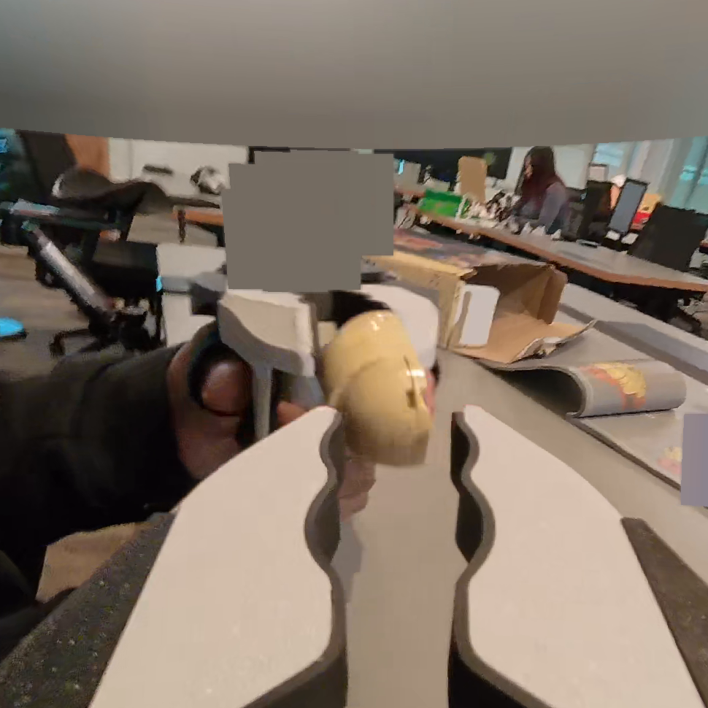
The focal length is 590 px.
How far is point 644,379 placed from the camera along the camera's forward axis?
49.8cm

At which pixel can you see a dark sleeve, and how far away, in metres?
[1, 439], 0.304 metres

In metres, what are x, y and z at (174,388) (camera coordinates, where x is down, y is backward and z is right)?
(0.020, -0.294, -0.084)

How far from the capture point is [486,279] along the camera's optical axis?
824mm

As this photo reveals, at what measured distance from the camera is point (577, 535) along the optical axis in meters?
0.09

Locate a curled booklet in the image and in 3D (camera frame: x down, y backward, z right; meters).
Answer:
[624,385], at (0.030, -0.483, 0.232)

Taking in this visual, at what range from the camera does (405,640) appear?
0.733 ft

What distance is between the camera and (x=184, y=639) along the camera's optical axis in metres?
0.07

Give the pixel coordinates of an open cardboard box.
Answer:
[511, 302]

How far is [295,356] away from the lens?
0.16 metres

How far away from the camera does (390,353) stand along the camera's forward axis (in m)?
0.15

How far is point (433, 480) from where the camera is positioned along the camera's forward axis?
0.35 metres
